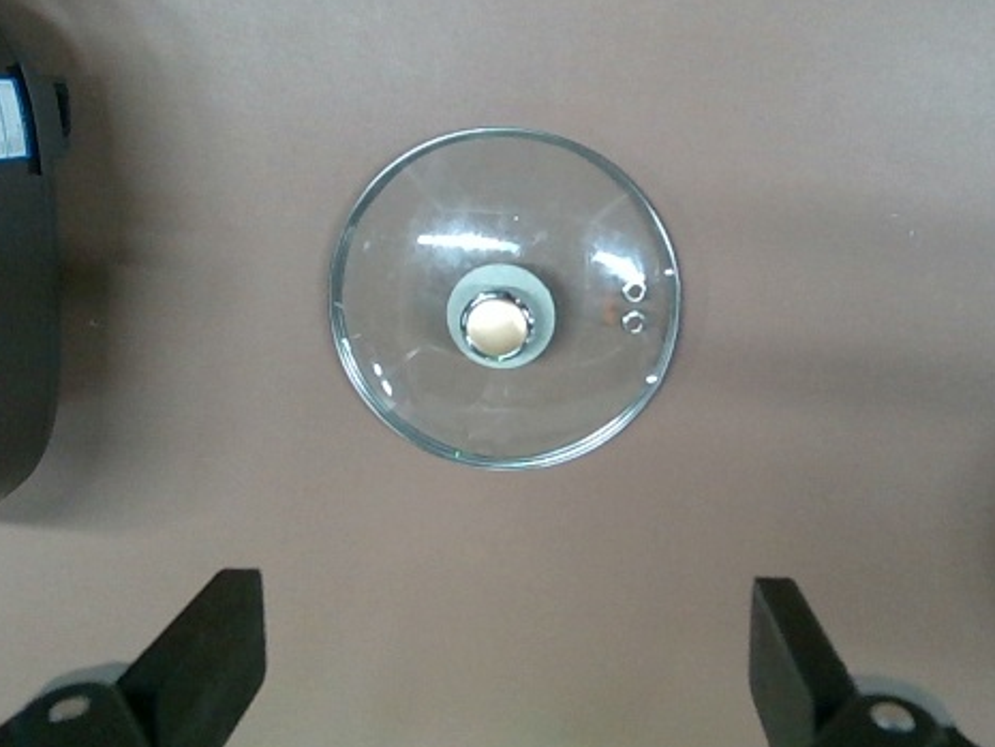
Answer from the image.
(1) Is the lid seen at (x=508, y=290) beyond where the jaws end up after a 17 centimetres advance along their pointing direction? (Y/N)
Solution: Y
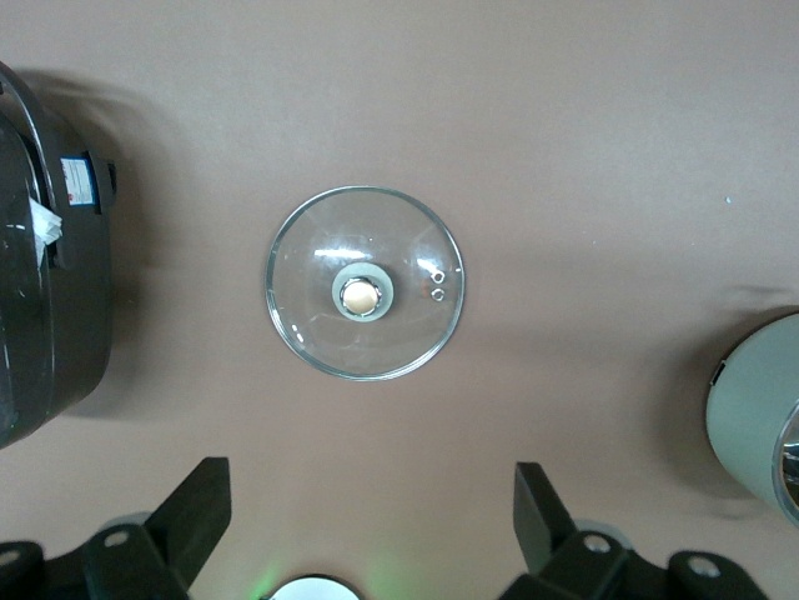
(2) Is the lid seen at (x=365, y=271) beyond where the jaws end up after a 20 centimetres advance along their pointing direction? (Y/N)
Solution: Y
